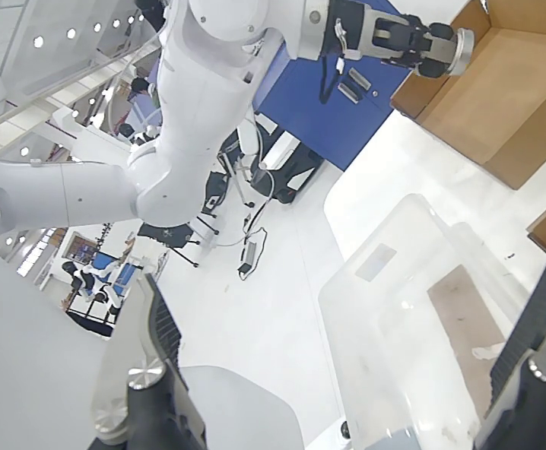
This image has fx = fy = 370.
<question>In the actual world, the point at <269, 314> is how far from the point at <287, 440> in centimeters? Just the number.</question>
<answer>192.9</answer>
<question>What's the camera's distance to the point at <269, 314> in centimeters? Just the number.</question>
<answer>237.1</answer>
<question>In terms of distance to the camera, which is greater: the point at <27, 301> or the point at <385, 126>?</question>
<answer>point at <385, 126></answer>
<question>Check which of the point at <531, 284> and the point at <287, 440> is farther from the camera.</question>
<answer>point at <287, 440></answer>
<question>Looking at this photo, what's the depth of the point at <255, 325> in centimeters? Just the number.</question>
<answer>244.0</answer>
